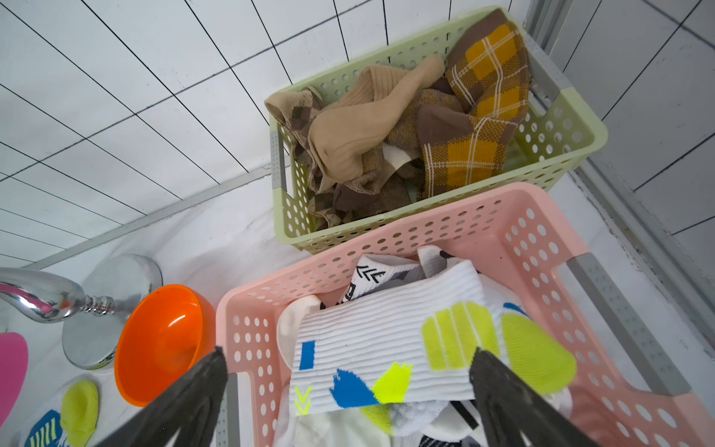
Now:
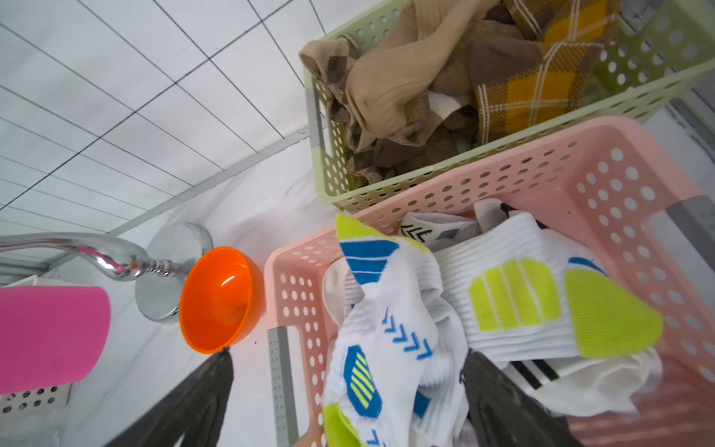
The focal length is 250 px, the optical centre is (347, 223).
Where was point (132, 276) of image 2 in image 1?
[61, 316]
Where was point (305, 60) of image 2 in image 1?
[270, 108]
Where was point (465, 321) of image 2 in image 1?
[416, 359]
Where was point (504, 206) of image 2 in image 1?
[443, 253]
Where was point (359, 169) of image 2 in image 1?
[319, 210]
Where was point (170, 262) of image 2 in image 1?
[110, 299]
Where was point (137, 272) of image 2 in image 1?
[68, 311]
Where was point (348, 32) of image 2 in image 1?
[313, 85]
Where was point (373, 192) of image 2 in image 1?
[331, 234]
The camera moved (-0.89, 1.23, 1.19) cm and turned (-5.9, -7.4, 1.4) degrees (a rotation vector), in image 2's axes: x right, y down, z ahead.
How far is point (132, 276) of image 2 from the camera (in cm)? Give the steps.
Match in image 1: (61, 316)
Lens distortion: small
Without the rotation = (61, 316) rotated by (5.9, 7.4, -1.4) degrees = (135, 284)
Shift in y = 284 − 276 = 8 px, too small to triangulate
Depth by eye ≈ 34.2 cm
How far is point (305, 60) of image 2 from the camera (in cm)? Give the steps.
Match in image 1: (270, 108)
Lens distortion: small, but non-square pixels can throw off triangulation
Depth by eye ≈ 25.7 cm
